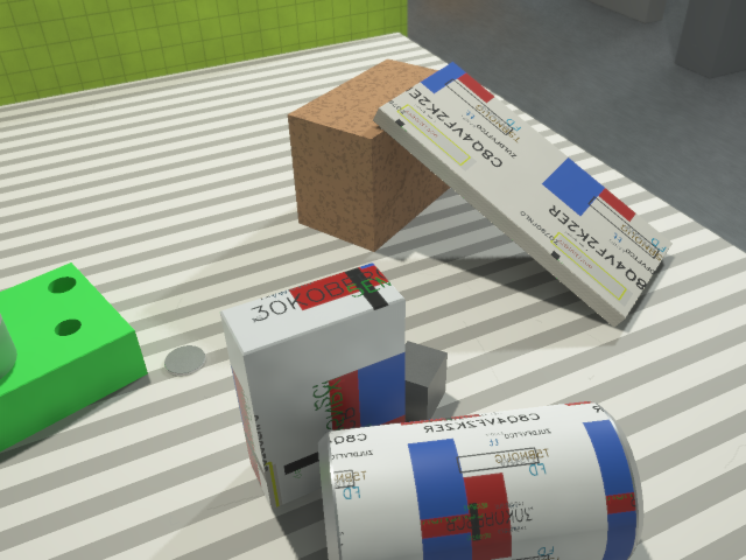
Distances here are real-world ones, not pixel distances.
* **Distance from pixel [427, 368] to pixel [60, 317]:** 20.5 centimetres
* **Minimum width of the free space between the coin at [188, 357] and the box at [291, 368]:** 7.7 centimetres
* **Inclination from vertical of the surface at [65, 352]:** 90°
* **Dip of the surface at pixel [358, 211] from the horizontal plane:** 90°
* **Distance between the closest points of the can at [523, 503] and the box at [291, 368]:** 0.6 centimetres
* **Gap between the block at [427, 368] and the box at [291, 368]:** 0.5 centimetres
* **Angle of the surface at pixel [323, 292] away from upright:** 90°
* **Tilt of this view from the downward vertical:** 52°
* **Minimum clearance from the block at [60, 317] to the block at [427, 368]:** 13.9 centimetres
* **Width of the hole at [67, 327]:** 1.4 centimetres
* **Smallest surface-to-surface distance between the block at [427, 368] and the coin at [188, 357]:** 11.2 centimetres
